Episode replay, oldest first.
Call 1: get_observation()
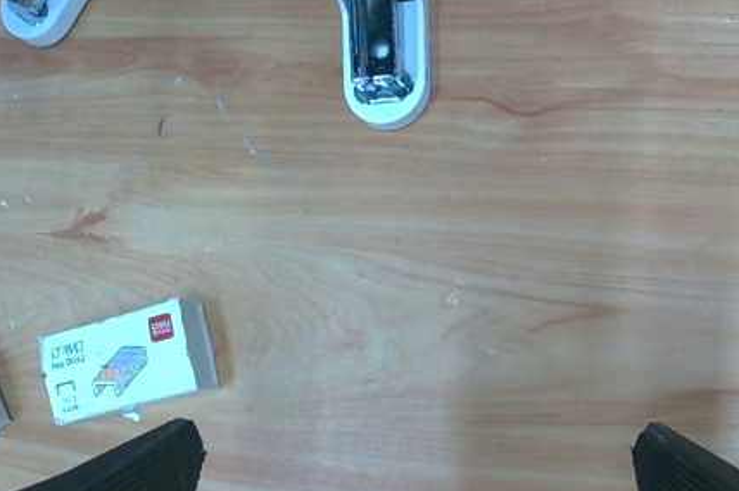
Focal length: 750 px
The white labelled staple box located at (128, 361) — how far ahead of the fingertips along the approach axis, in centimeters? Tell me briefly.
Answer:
Around 7 centimetres to go.
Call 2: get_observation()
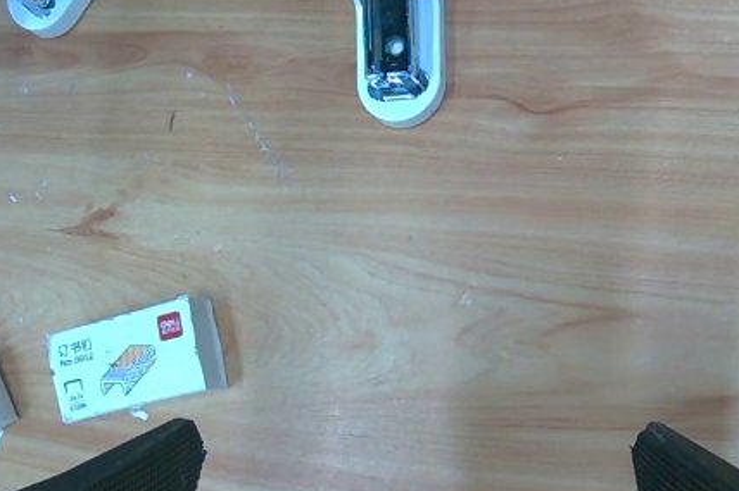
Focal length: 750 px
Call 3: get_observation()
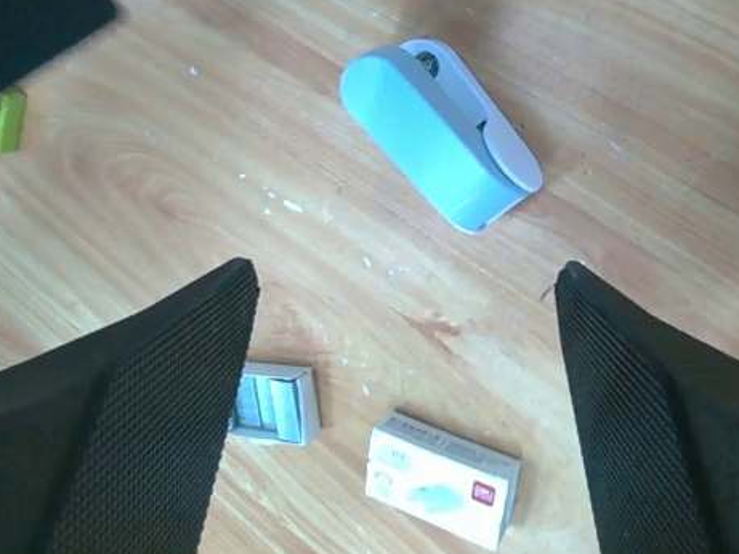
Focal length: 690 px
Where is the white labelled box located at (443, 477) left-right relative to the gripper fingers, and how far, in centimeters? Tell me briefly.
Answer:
For the white labelled box located at (443, 477): 1 centimetre right.
